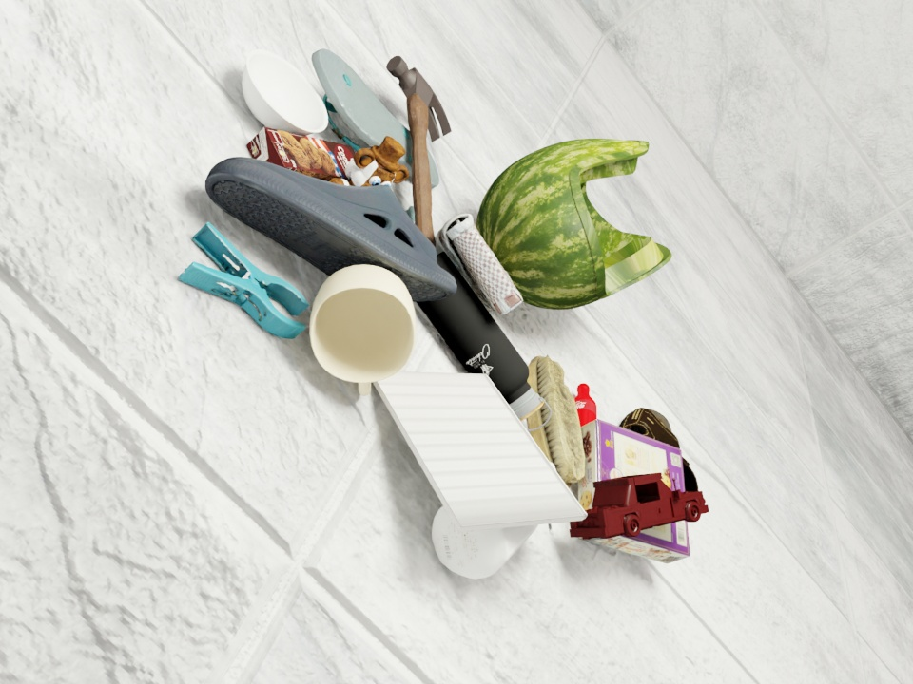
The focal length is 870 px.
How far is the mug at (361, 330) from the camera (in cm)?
82.5
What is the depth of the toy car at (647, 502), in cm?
98.1
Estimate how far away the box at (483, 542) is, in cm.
84.7
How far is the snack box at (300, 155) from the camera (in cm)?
96.0
